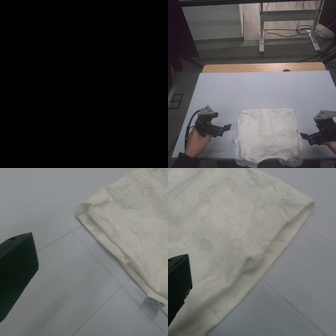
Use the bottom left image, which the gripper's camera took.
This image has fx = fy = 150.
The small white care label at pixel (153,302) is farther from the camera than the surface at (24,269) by 2.8in.
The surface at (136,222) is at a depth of 8.4in.
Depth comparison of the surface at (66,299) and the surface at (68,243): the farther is the surface at (68,243).
